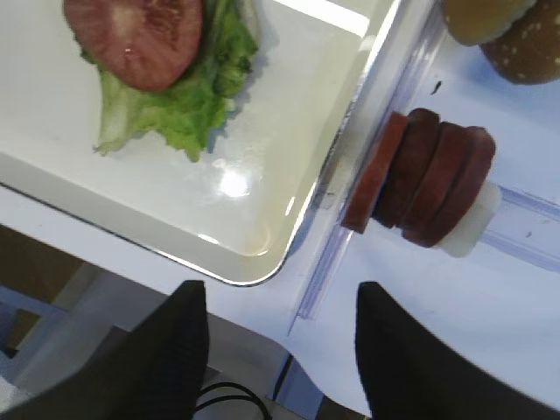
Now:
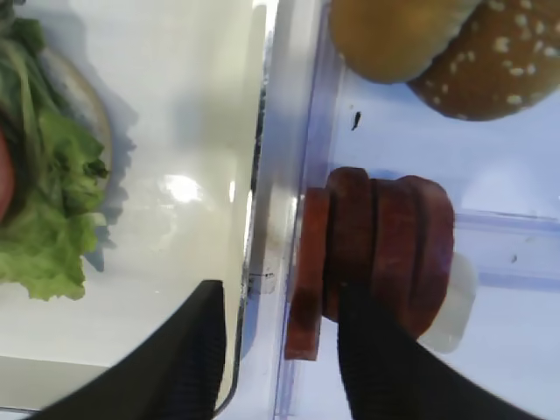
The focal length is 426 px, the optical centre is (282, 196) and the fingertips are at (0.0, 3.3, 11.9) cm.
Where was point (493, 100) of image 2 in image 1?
[546, 60]
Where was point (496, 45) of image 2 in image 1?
[556, 19]
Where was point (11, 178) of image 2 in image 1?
[196, 48]
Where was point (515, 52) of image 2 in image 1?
out of view
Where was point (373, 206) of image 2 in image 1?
[438, 132]
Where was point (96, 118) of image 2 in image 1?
[254, 32]
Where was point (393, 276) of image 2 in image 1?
[439, 178]
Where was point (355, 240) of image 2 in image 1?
[420, 148]
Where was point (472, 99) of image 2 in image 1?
[532, 59]
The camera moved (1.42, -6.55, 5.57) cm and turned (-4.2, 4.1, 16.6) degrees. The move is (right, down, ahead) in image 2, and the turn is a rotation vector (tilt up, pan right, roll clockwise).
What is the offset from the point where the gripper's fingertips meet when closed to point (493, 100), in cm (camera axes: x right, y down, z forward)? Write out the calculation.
Same point in image 1: (546, 60)
Lens distortion: small
With the camera's turn undone = (546, 60) rotated by (4.2, -4.1, -16.6) degrees = (460, -35)
Disparity in y = -35 - 100 = -135 px
Pixels from centre = -35 - 196 = -231 px
Depth = (focal length · move down - pixels from centre · move ahead) / disparity = (426 · (-6.55) - (-231) · 5.57) / (-135) = (-2790.3 - (-1286.67)) / (-135) = -1503.63 / (-135) = 11.1 cm
Right of the camera = (x - centre x) · depth / focal length = (493 - 282) · 11.1 / 426 = 5.5 cm
Down from the camera = (y - centre y) · depth / focal length = (100 - 196) · 11.1 / 426 = -2.5 cm
Offset = (right, down, depth) - fingertips = (5.5, -2.5, 11.1) - (0.0, 3.3, 11.9) = (5.5, -5.8, -0.8) cm
Between the fingers? no
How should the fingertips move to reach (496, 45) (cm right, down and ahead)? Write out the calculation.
Same point in image 1: (556, 19)
Lens distortion: small
With the camera's turn undone = (556, 19) rotated by (4.2, -4.1, -16.6) degrees = (460, -79)
Disparity in y = -79 - 45 = -124 px
Pixels from centre = -79 - 196 = -275 px
Depth = (focal length · move down - pixels from centre · move ahead) / disparity = (426 · (-6.55) - (-275) · 5.57) / (-124) = (-2790.3 - (-1531.75)) / (-124) = -1258.55 / (-124) = 10.1 cm
Right of the camera = (x - centre x) · depth / focal length = (496 - 282) · 10.1 / 426 = 5.1 cm
Down from the camera = (y - centre y) · depth / focal length = (45 - 196) · 10.1 / 426 = -3.6 cm
Offset = (right, down, depth) - fingertips = (5.1, -3.6, 10.1) - (0.0, 3.3, 11.9) = (5.1, -6.9, -1.8) cm
Between the fingers? no
